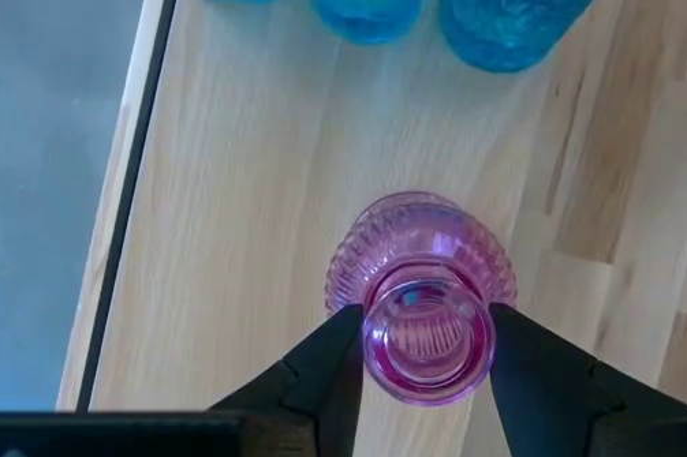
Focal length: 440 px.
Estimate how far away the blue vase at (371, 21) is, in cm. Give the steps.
Real size ≈ 4.2 cm
Opposite edges: (325, 21), (414, 21)
Size in the image = 414 - 325 = 89 px
Distance = focal length × real size / size in the image = 440 × 4.2 / 89 = 20.8 cm
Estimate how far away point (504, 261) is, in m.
0.121
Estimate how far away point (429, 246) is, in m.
0.109
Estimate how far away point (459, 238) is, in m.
0.113
